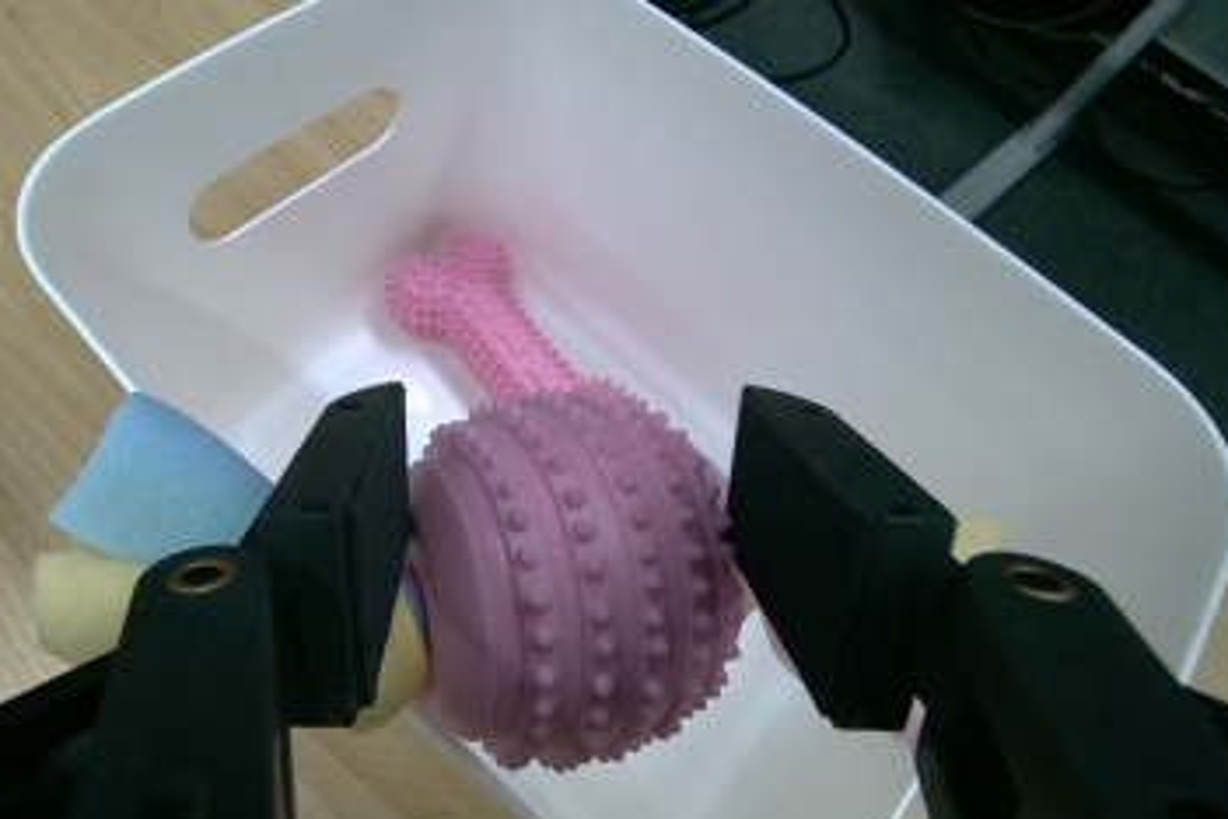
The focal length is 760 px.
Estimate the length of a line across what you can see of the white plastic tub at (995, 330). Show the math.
True size ≈ 27.4 cm
Edge pixels: (52, 150), (1187, 398)
Size in pixels = √((1187 − 52)² + (398 − 150)²) = 1162 px
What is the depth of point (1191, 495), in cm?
17.8
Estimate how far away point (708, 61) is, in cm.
21.7
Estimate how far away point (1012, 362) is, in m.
0.21
